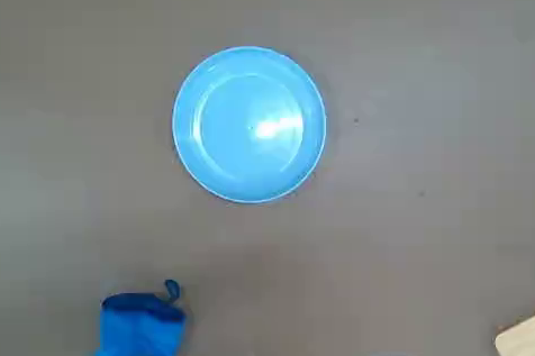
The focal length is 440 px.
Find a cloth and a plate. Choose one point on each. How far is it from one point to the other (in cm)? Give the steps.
Cloth: at (134, 332), depth ~ 59.0 cm
Plate: at (250, 126), depth ~ 57.5 cm
Difference across the image ~ 32.0 cm
Depth difference = 59.0 - 57.5 = 1.5 cm
Straight-line distance = sqrt(difference across the image**2 + depth difference**2) = sqrt(32.0**2 + 1.5**2) = 32.0 cm
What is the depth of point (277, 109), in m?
0.572
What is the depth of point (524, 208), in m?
0.610
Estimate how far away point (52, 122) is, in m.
0.574
